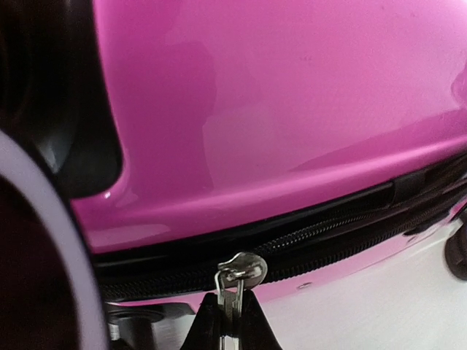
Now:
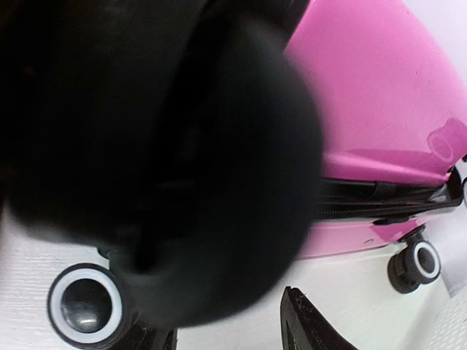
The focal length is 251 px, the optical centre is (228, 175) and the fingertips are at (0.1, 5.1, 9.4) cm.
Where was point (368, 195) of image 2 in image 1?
[387, 201]
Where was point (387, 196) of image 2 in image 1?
[414, 189]
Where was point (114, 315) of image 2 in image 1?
out of view
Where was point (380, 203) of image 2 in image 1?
[406, 207]
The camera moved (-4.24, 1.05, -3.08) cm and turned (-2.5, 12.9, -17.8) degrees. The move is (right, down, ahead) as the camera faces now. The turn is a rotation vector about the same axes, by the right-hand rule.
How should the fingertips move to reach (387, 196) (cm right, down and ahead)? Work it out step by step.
Match in image 1: (414, 189)
Lens distortion: too large to triangulate
Depth by eye: about 16.1 cm
Right of the camera: about 11.8 cm
Down from the camera: about 1.5 cm
From the fingertips = (right, down, depth) - fingertips = (11.8, 1.5, 16.1) - (0.1, 5.1, 9.4) = (11.7, -3.6, 6.7) cm
Between the fingers? no
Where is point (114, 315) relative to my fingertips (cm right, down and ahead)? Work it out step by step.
Match in image 1: out of view, so can't triangulate
Depth by eye: about 11.7 cm
Right of the camera: about -6.4 cm
Down from the camera: about 7.9 cm
From the fingertips = (right, down, depth) - fingertips = (-6.4, 7.9, 11.7) - (0.1, 5.1, 9.4) = (-6.5, 2.8, 2.3) cm
Between the fingers? no
